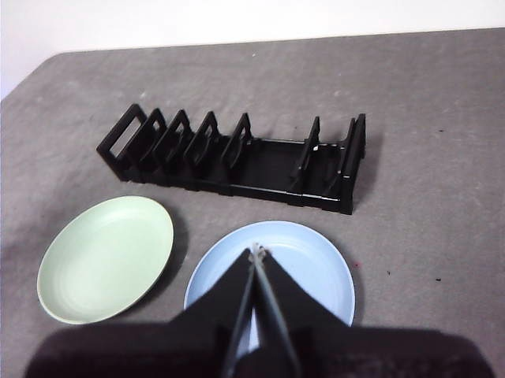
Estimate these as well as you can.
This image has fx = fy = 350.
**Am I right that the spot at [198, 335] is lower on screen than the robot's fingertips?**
Yes.

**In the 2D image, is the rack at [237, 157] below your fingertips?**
No.

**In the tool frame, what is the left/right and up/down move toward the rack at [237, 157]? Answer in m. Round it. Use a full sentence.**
Aligning the claw with the rack at [237, 157] in the gripper's own frame takes 0.03 m left and 0.09 m down.

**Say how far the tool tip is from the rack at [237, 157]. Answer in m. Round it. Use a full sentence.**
The rack at [237, 157] is located 0.44 m from the end effector's fingertips.

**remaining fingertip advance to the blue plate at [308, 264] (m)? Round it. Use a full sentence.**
Along the tool axis, the blue plate at [308, 264] sits beyond the tool tip by 0.27 m.

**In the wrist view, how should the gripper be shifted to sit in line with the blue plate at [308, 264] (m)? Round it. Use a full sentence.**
To point right at the blue plate at [308, 264], I need to shift 0.06 m right and 0.18 m down.

